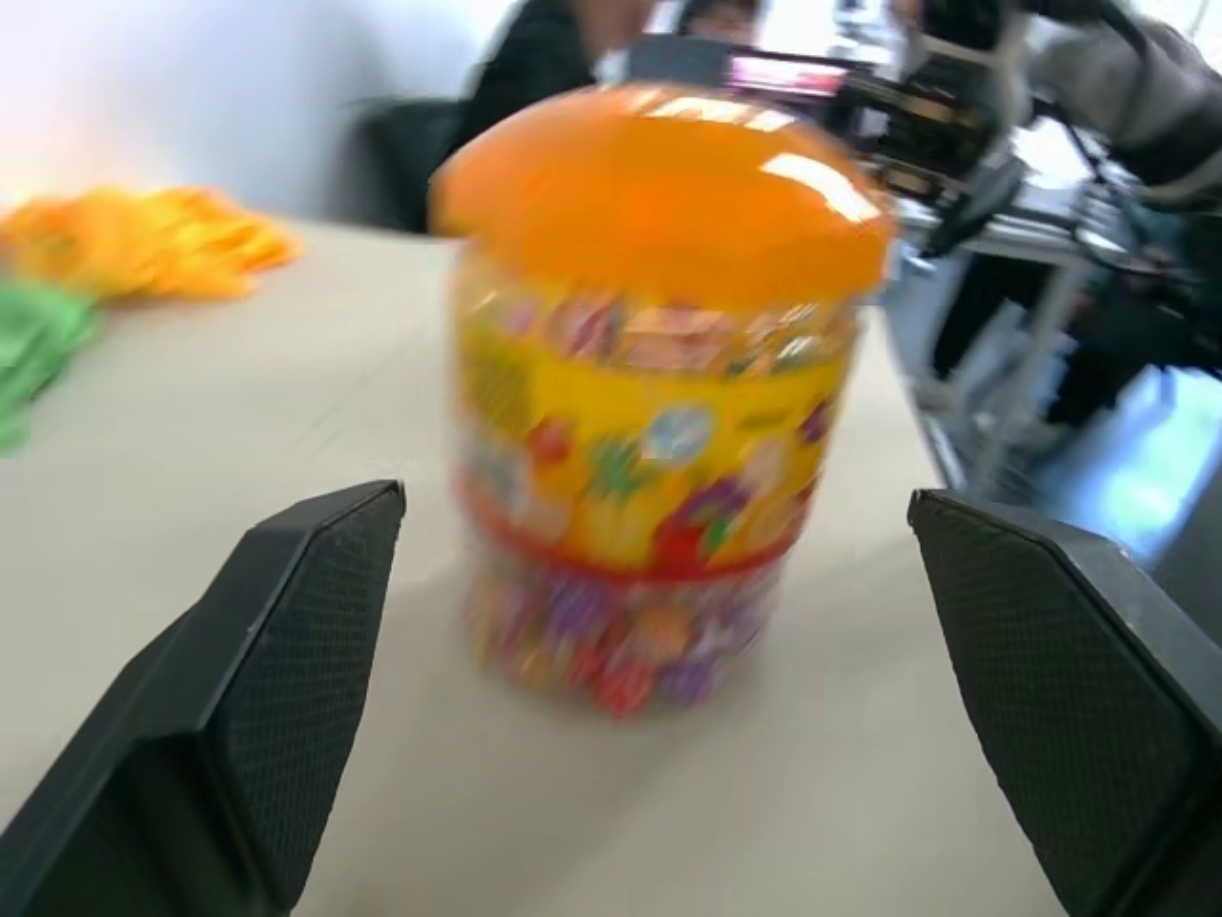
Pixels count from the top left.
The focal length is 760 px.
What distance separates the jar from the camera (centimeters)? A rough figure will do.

20

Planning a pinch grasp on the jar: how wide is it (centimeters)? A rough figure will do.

12

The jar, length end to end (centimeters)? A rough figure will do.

21

